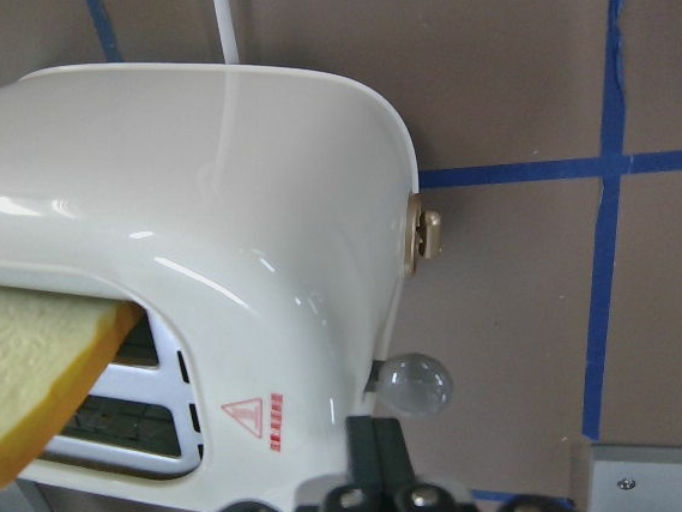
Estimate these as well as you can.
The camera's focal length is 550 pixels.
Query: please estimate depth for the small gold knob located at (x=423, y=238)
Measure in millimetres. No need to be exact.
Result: approx. 246mm
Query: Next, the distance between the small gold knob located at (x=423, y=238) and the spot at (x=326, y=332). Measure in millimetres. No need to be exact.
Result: approx. 104mm
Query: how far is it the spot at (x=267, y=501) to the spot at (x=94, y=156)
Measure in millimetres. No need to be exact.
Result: approx. 127mm
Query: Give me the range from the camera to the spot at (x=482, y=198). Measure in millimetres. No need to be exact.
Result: approx. 285mm
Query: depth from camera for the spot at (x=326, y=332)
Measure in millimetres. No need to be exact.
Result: approx. 155mm
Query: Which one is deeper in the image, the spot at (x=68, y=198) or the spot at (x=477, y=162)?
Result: the spot at (x=477, y=162)
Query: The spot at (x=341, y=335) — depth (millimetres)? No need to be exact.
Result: approx. 160mm
